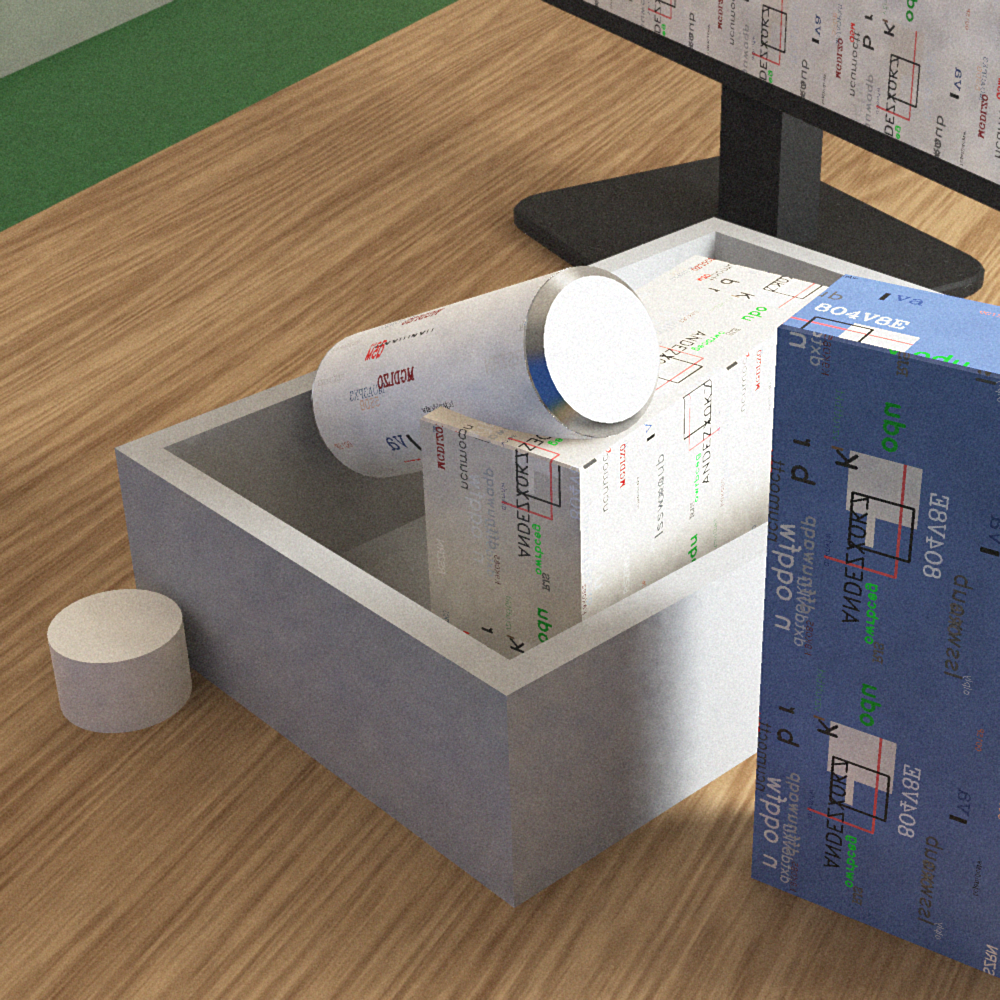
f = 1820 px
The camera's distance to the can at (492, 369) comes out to 0.556 m.
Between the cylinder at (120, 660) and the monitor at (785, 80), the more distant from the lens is the monitor.
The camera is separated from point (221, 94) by 4.181 m.
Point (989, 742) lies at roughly 0.461 m from the camera.
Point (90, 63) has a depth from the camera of 4.438 m.
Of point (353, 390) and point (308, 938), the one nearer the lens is point (308, 938).
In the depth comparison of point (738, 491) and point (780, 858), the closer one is point (780, 858).
